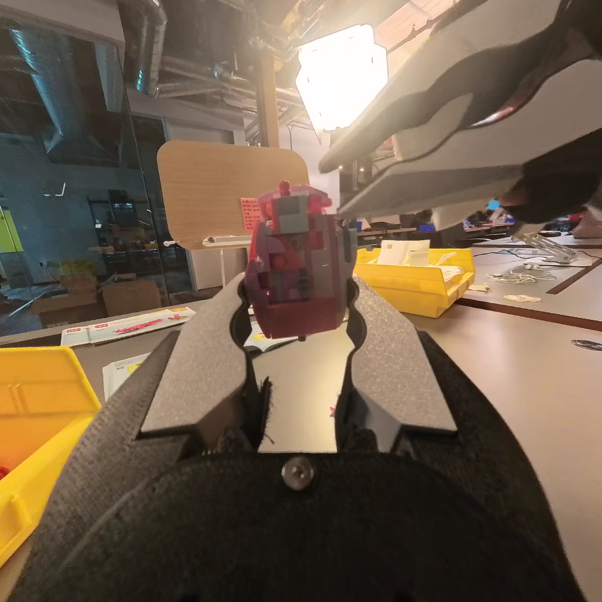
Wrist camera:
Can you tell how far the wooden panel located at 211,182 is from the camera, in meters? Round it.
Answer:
0.56 meters.
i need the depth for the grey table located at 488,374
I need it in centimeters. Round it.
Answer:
30 centimeters.
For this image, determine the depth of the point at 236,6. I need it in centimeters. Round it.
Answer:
227 centimeters.
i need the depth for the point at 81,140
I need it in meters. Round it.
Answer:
4.08 meters.
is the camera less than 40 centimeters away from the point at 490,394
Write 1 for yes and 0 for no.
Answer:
1
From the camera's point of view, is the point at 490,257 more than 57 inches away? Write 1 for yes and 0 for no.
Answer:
0
